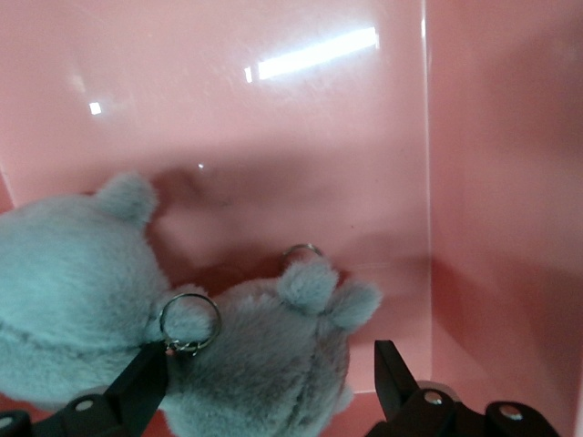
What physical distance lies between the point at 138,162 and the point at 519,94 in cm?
16.3

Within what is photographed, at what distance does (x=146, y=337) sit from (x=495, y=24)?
168 mm

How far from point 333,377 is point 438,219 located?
0.089 m

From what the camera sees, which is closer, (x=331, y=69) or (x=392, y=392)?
(x=392, y=392)

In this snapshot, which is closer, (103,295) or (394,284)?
(103,295)

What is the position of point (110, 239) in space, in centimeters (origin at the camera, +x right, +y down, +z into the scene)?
(-7.4, 0.8, 14.2)

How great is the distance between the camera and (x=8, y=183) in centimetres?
18.2

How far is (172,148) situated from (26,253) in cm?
7.7

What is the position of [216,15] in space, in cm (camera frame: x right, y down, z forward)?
(-3.5, -9.2, 15.6)

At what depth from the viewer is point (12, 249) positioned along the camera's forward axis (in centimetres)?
12.7

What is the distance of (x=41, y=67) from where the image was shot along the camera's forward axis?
0.164 m

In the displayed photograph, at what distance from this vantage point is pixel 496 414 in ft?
0.311

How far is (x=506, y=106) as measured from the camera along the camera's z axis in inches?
4.43

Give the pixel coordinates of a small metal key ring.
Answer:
(190, 321)

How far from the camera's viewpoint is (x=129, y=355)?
0.138 m

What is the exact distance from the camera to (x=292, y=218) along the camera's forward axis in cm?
18.4

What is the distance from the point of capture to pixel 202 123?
170mm

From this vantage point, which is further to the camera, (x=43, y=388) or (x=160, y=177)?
(x=160, y=177)
